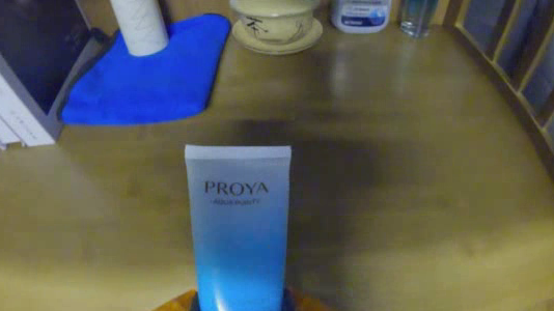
Depth reading at the lidded tea bowl at <275, 12>?
[A] 0.125 m
[B] 0.262 m
[C] 1.154 m
[D] 0.550 m
B
Depth reading at the point at <410, 262>?
[A] 0.187 m
[B] 0.371 m
[C] 0.095 m
A
Depth reading at the point at <150, 135>?
[A] 0.135 m
[B] 0.252 m
[C] 0.471 m
[D] 0.879 m
B
Depth reading at the blue tube at <238, 261>?
[A] 0.120 m
[B] 0.080 m
A
